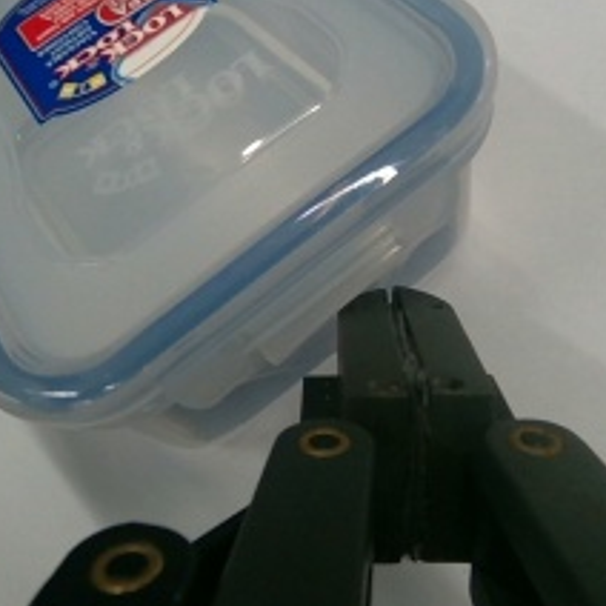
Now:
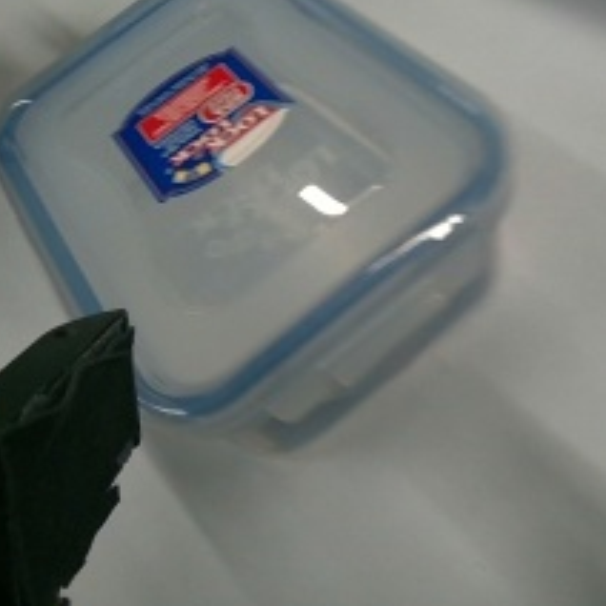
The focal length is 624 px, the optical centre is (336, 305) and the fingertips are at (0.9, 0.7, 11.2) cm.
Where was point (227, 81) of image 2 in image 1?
out of view
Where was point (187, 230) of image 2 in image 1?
[72, 158]
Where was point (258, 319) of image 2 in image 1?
[165, 275]
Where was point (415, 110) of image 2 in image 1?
[368, 11]
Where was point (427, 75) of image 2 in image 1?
out of view
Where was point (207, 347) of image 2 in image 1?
[93, 309]
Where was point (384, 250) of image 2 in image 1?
[327, 185]
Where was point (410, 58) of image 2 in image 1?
out of view
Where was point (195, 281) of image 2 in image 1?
[81, 224]
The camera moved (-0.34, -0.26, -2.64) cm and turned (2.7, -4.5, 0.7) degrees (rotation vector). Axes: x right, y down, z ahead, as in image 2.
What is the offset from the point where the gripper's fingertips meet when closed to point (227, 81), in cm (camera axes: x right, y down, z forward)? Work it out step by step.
Same point in image 1: out of view, so can't triangulate
Depth by eye: about 14.6 cm
Right of the camera = (x - centre x) * depth / focal length = (227 - 336) * 14.6 / 624 = -2.6 cm
Down from the camera = (y - centre y) * depth / focal length = (81 - 305) * 14.6 / 624 = -5.2 cm
Offset = (right, down, depth) - fingertips = (-2.6, -5.2, 14.6) - (0.9, 0.7, 11.2) = (-3.5, -5.9, 3.4) cm
If I closed now, would that point be between the fingertips? no
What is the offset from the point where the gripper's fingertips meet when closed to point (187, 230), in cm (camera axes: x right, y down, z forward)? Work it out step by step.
Same point in image 1: (72, 158)
Lens distortion: small
Corrected for the turn = (72, 158) rotated by (-2.7, 4.5, -0.7) degrees = (129, 195)
Shift in x = 129 - 187 = -58 px
Pixels from centre = 129 - 336 = -207 px
Depth = (focal length * move right - pixels from centre * move ahead) / shift = (624 * (-0.34) - (-207) * (-2.64)) / (-58) = (-212.16 - 546.48) / (-58) = -758.64 / (-58) = 13.1 cm
Right of the camera = (x - centre x) * depth / focal length = (187 - 336) * 13.1 / 624 = -3.1 cm
Down from the camera = (y - centre y) * depth / focal length = (230 - 305) * 13.1 / 624 = -1.6 cm
Offset = (right, down, depth) - fingertips = (-3.1, -1.6, 13.1) - (0.9, 0.7, 11.2) = (-4.0, -2.3, 1.9) cm
If I closed now, would that point be between the fingertips? no
